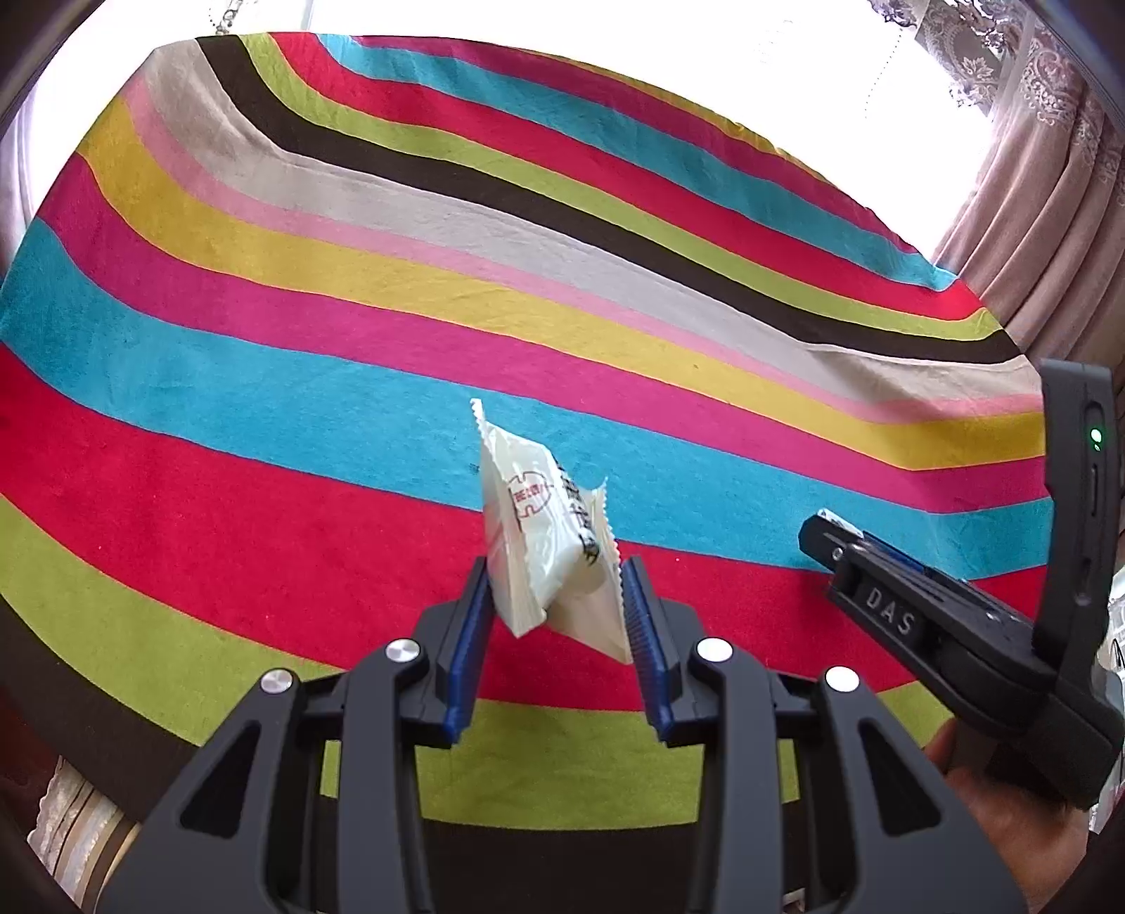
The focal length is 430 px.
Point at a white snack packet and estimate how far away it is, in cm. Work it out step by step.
Location: (542, 521)
Edges: (485, 540), (609, 524)
Apparent size = √((609 - 485)² + (540 - 524)²) = 125 px
Real size ≈ 3.1 cm
Distance from the camera = focal length × real size / apparent size = 430 × 3.1 / 125 = 10.7 cm
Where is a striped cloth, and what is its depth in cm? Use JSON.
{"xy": [282, 352], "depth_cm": 17.4}
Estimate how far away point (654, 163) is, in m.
0.363
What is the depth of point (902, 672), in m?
0.166
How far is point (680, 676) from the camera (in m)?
0.072
